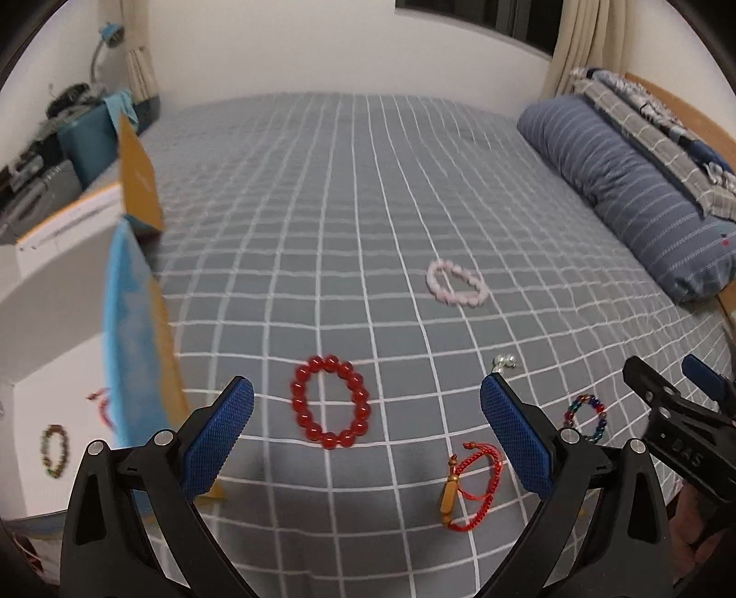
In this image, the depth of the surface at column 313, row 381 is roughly 0.23 meters.
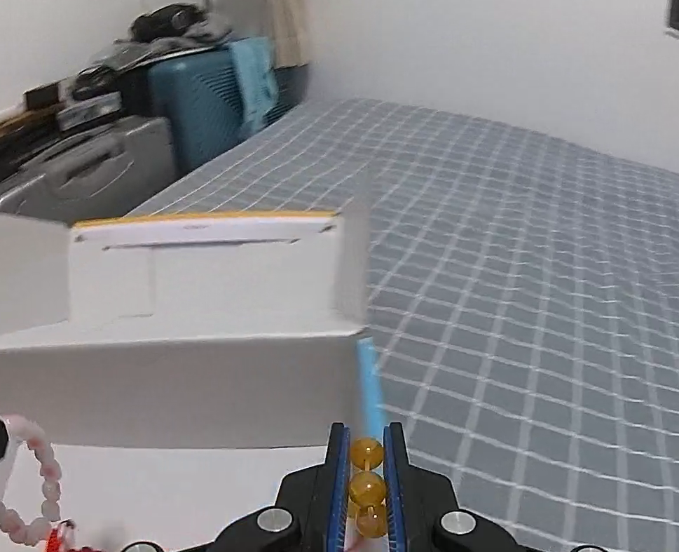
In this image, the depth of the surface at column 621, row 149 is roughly 0.92 meters.
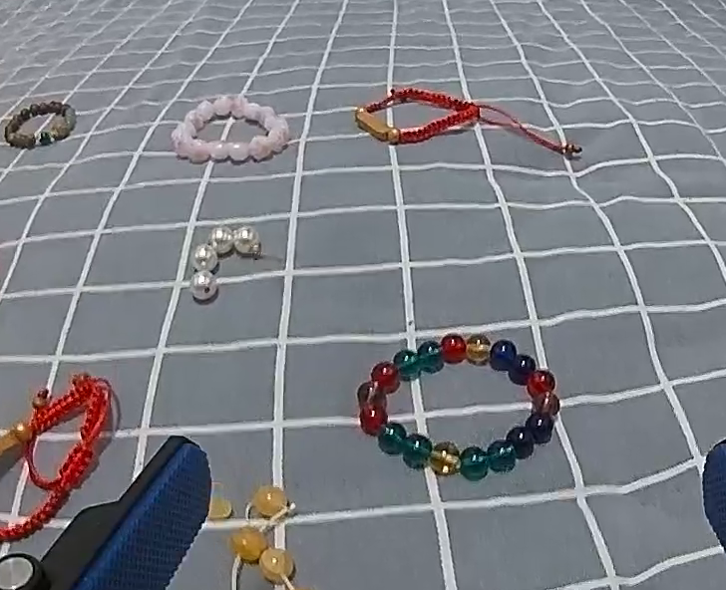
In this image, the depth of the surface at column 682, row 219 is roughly 0.27 meters.
